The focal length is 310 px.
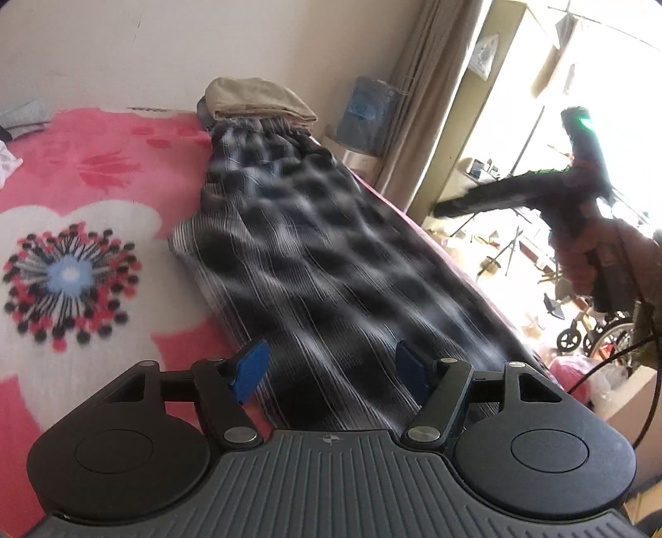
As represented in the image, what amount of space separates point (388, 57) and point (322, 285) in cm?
175.9

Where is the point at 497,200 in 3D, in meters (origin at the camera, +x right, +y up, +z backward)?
(0.142, 0.060, -0.231)

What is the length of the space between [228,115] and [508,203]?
522 mm

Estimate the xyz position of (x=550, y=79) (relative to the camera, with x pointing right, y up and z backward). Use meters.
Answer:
(1.590, 1.386, -1.471)

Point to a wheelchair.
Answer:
(600, 335)

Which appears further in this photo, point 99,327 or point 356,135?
point 356,135

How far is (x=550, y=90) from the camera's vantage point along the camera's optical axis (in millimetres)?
1537

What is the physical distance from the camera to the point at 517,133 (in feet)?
5.906

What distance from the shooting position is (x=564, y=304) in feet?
5.064

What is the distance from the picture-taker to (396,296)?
0.272 metres

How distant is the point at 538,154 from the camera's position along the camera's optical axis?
2.002m

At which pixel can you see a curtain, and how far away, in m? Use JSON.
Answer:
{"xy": [426, 104], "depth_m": 1.352}

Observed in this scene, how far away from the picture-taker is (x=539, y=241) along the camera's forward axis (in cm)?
238.3

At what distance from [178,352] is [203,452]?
136 mm

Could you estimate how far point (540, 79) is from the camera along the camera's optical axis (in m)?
1.520

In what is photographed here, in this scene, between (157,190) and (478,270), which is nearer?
(157,190)

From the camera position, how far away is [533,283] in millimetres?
2036

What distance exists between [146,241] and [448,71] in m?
1.580

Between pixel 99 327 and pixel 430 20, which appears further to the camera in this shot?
pixel 430 20

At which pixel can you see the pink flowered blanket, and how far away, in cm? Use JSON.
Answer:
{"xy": [95, 166], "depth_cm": 29.8}
